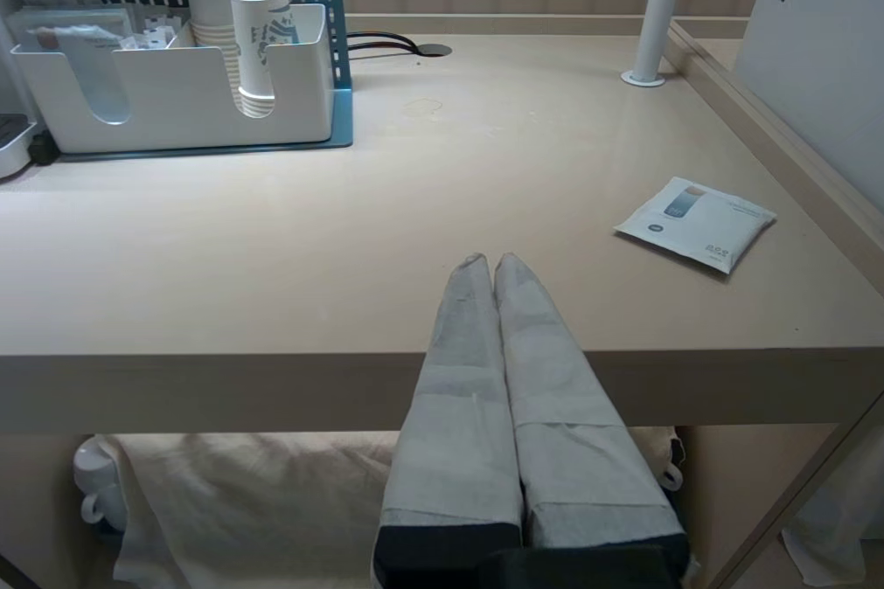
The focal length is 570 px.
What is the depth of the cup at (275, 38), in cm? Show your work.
Actual size ≈ 5.5 cm
Opposite edges: (238, 43), (297, 36)
Size in the image = √((297 − 238)² + (43 − 36)²) = 59 px
Distance from the camera = focal length × actual size / size in the image = 570 × 5.5 / 59 = 53.1 cm
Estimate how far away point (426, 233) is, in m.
0.481
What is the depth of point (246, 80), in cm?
55.2
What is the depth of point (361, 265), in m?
0.450
